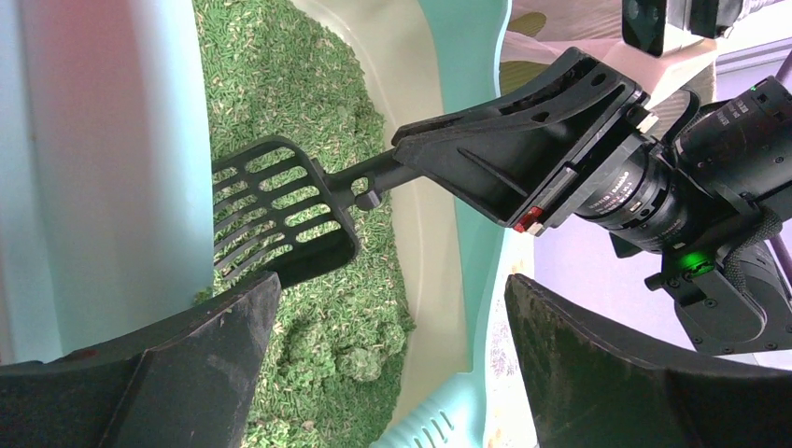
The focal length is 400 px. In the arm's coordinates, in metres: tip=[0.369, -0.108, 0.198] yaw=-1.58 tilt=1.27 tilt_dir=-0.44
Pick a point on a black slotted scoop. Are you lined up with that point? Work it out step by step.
Black slotted scoop: at (284, 226)
Spot straight below the gripper: (183, 285)
Gap right in the image: about 0.048 m
Gap up in the image: about 0.040 m
Image right, in the arm's axes = (cos(yaw), sin(yaw)) = (cos(-1.58), sin(-1.58)) = (-0.009, -1.000)
Image up, in the arm's axes = (-sin(yaw), cos(yaw)) = (1.000, -0.009)
Move = gap right * image right + gap up * image up = 0.048 * (-0.009, -1.000) + 0.040 * (1.000, -0.009) = (0.040, -0.048) m
Goal = tip + move = (0.369, -0.108) + (0.040, -0.048) = (0.409, -0.156) m
Distance to move = sqrt(0.040^2 + (-0.048)^2) = 0.062 m
Lined up (within 0.02 m)? 0.062 >= 0.02, so no
